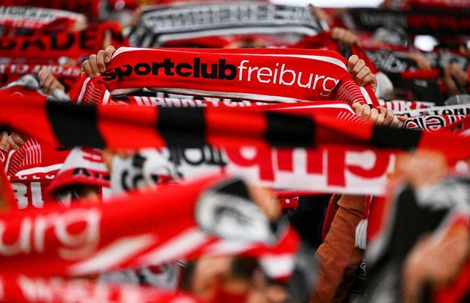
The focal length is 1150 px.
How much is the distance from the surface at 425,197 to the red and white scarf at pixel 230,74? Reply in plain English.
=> Somewhere around 3.4 ft.
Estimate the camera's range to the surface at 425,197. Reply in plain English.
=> I'd estimate 8.4 ft.
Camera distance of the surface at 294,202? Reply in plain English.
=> It's 11.6 ft away.
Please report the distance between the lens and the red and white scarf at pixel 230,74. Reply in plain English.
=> Roughly 11.2 ft from the viewpoint.
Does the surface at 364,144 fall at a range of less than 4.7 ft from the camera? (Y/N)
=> N
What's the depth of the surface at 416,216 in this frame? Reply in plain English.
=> Roughly 8.3 ft.
